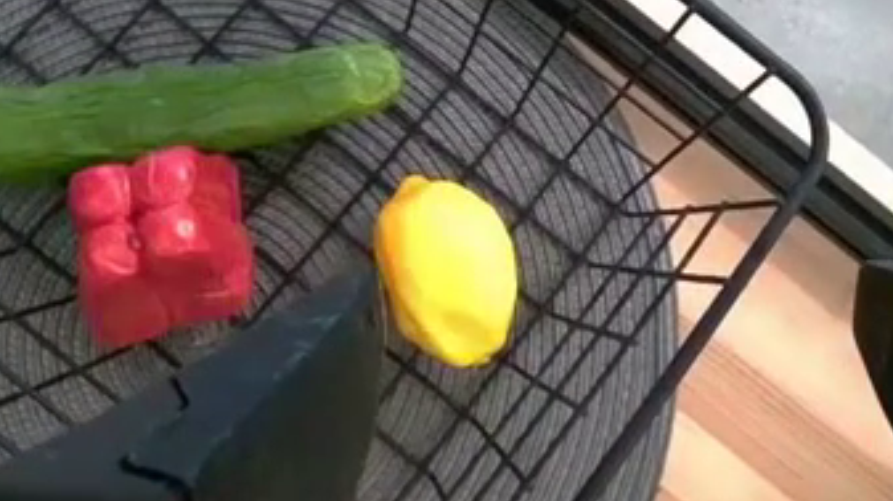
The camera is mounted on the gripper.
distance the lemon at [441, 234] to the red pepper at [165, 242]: 9 centimetres.
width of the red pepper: 5 centimetres.
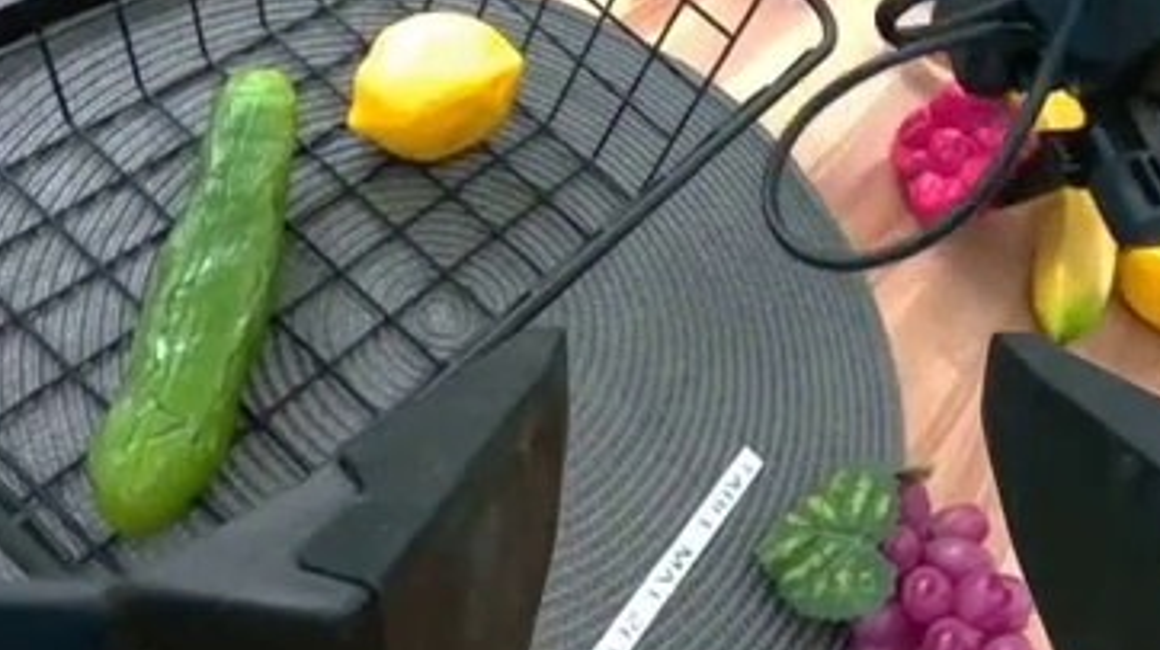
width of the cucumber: 3 centimetres.
